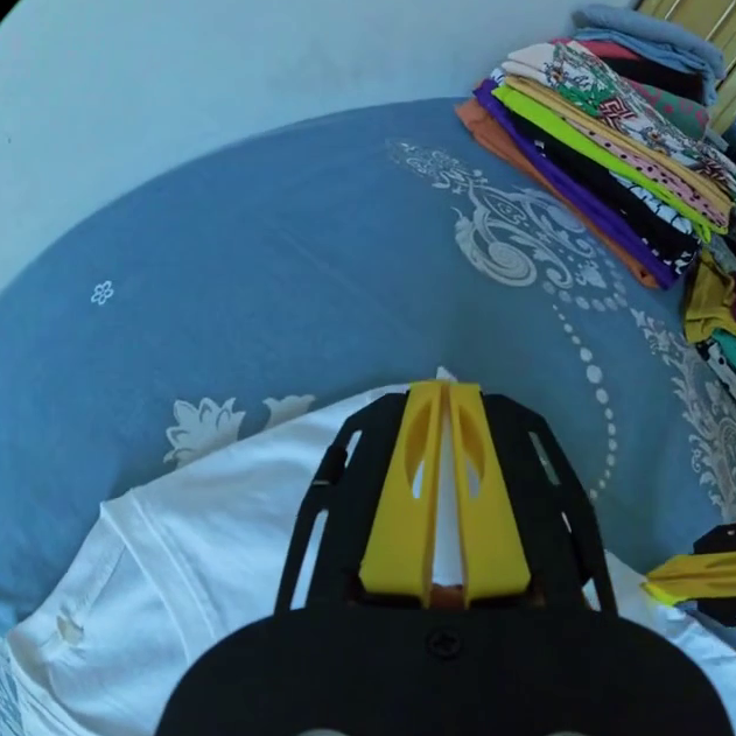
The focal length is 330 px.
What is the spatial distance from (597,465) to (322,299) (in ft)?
1.097

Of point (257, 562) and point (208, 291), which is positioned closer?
point (257, 562)

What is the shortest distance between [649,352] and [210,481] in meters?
0.545

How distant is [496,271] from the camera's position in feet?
1.252

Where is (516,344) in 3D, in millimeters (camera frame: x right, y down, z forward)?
(159, -28, 333)

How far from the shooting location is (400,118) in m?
0.566

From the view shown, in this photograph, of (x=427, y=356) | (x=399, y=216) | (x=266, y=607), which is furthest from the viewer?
(x=399, y=216)

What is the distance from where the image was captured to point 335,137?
49.2cm

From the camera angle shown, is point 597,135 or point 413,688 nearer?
point 413,688

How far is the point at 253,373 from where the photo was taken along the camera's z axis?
0.943 feet

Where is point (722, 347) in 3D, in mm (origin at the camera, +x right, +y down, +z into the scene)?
(591, -53, 339)

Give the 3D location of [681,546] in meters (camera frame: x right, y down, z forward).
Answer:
(0.359, 0.211, 0.228)

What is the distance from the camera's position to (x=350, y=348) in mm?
308

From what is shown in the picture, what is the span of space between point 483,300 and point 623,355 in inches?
8.32

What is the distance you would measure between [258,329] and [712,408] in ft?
2.116

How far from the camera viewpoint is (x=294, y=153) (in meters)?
0.454

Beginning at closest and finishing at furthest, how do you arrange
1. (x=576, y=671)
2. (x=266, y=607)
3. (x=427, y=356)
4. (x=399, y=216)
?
(x=576, y=671), (x=266, y=607), (x=427, y=356), (x=399, y=216)

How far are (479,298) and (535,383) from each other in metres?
0.117

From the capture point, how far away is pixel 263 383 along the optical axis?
28.4 centimetres

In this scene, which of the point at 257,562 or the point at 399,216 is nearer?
the point at 257,562

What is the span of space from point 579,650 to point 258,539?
23.2cm

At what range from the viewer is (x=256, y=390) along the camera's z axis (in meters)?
0.281

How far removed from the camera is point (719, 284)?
400 millimetres
